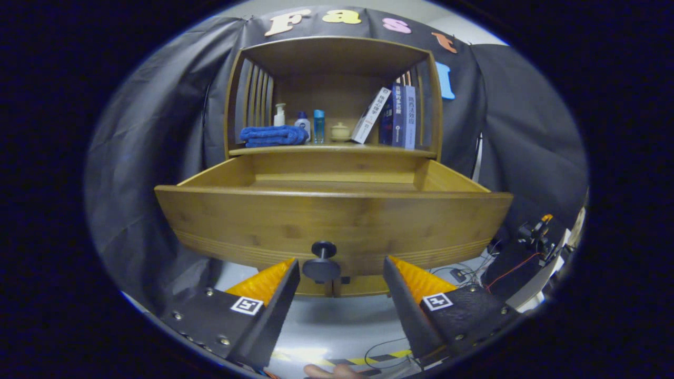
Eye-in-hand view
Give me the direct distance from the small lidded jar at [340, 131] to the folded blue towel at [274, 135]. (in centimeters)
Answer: Close to 26.4 centimeters.
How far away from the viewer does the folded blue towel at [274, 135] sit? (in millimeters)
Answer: It's 401 millimeters away.
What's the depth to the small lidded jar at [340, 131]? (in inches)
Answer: About 22.9 inches.
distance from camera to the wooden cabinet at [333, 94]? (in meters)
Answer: The camera is 0.616 meters from the wooden cabinet at [333, 94].
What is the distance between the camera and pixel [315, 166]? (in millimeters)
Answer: Roughly 483 millimeters.
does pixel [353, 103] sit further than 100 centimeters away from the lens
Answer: Nope.
